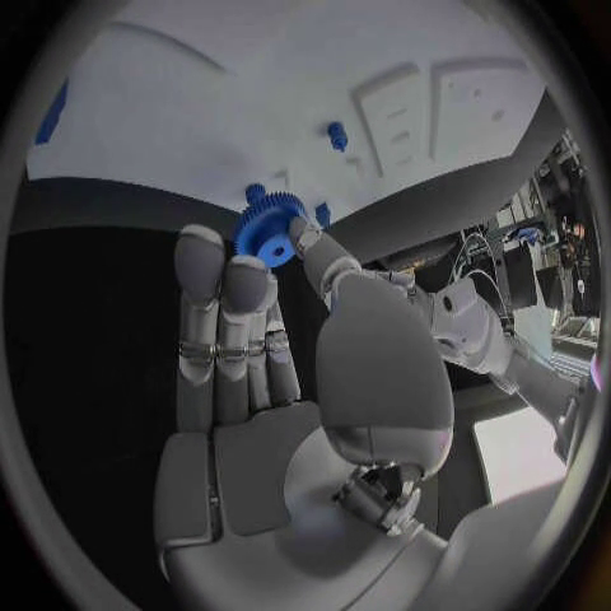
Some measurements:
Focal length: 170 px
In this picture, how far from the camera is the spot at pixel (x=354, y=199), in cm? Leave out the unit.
22.4
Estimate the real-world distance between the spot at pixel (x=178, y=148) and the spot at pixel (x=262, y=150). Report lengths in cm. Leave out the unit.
7.0
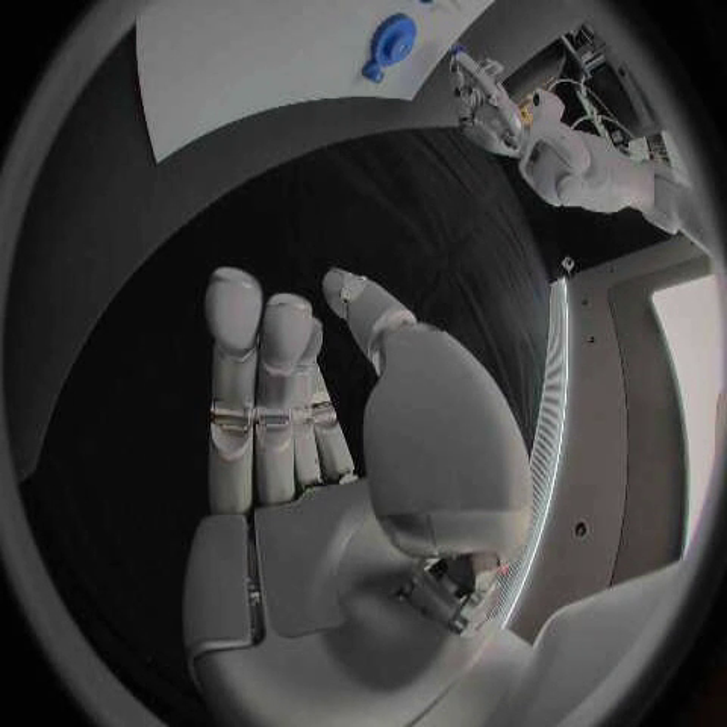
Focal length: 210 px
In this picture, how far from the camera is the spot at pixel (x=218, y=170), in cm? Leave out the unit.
15.0
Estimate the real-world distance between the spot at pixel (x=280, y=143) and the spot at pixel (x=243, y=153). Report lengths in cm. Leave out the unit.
5.3
